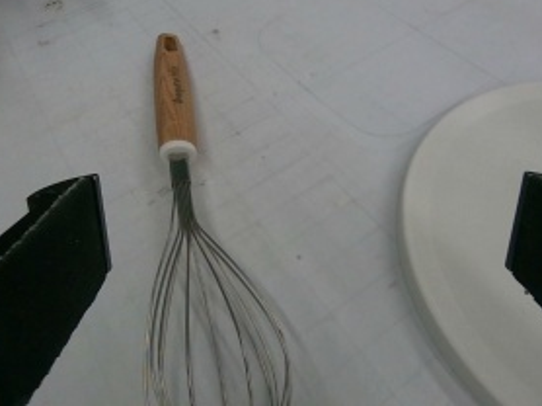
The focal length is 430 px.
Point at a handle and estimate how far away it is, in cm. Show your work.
Location: (174, 88)
Endpoints: (154, 98), (189, 95)
Apparent span = √((189 − 154)² + (98 − 95)²) = 35 px
True span ≈ 2.1 cm
Distance = focal length × true span / apparent span = 430 × 2.1 / 35 = 25.8 cm
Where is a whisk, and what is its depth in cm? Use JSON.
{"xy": [229, 365], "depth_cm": 17.9}
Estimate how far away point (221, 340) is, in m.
0.186
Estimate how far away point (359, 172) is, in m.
0.233
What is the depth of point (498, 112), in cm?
23.4
